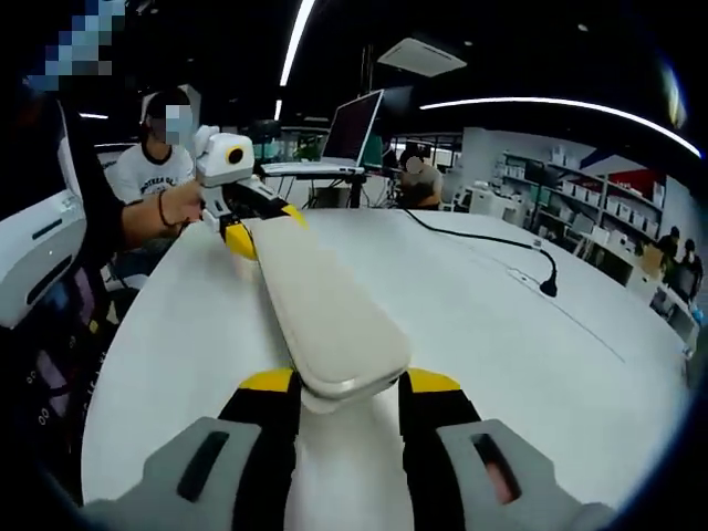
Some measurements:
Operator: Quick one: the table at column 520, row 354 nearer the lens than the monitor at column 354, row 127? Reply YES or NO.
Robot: YES.
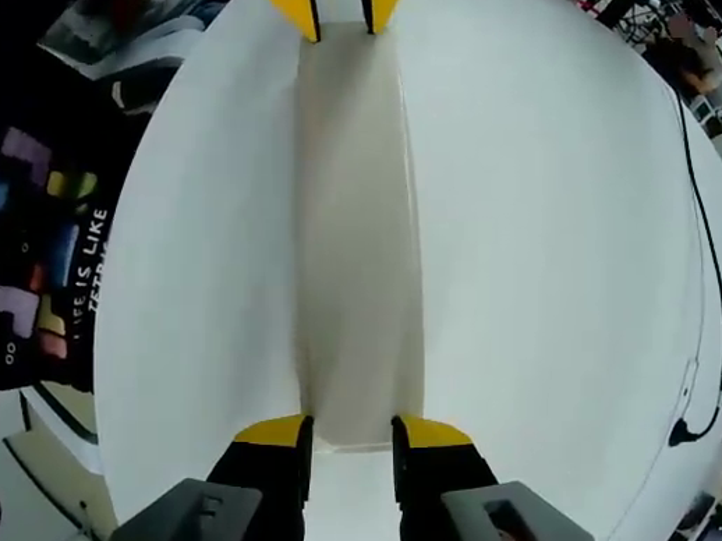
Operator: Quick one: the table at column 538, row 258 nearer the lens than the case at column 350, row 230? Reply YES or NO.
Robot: NO.
